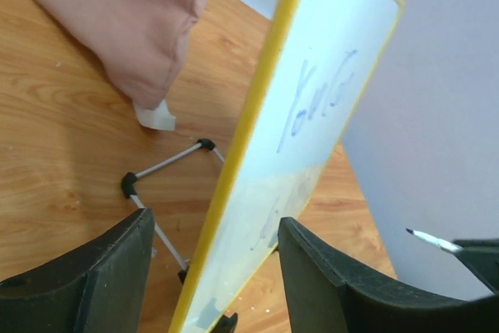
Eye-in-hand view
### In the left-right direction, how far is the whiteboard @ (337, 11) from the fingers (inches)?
right by 2.2 inches

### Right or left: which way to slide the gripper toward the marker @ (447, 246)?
right

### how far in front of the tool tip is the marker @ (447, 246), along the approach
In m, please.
0.095 meters

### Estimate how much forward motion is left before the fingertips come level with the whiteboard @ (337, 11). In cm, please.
8.3 centimeters

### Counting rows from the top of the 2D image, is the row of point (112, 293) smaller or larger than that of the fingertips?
larger

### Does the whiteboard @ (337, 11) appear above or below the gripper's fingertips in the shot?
above

